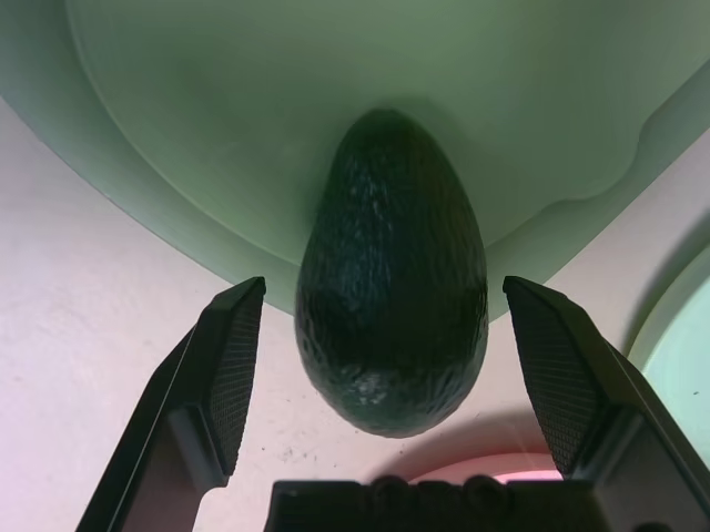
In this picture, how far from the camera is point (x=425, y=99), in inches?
5.3 in

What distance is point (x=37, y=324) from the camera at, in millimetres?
154 mm

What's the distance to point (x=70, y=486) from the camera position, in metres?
0.191 m

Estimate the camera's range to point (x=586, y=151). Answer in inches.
5.6 in

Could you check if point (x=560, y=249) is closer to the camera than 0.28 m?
yep

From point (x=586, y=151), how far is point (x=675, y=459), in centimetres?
10.4 cm

